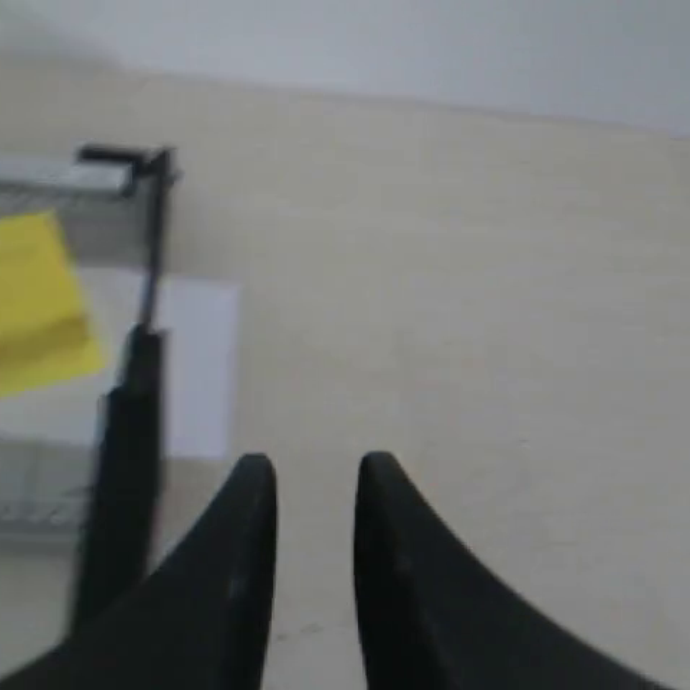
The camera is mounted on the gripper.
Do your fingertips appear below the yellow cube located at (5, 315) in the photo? yes
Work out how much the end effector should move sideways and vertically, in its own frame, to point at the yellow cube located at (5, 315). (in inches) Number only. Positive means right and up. (-5.1, -1.3)
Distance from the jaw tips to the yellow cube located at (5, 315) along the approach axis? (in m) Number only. 0.182
